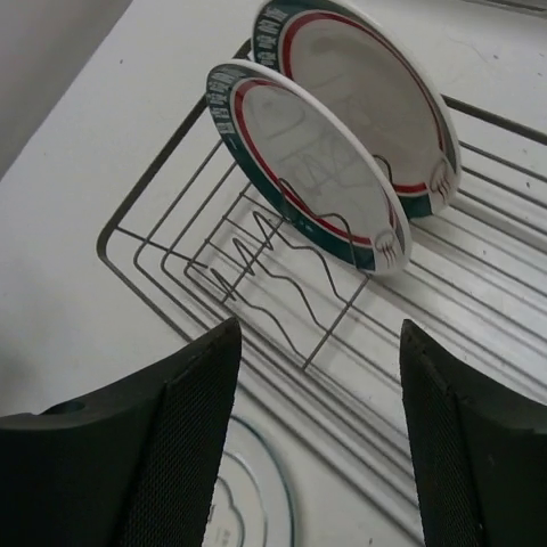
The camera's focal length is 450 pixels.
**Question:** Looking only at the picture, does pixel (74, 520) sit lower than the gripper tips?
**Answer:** yes

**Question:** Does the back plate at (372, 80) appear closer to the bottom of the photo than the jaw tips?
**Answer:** no

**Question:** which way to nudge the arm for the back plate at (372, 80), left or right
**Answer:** right

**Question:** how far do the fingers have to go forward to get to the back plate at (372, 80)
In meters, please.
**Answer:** 0.232

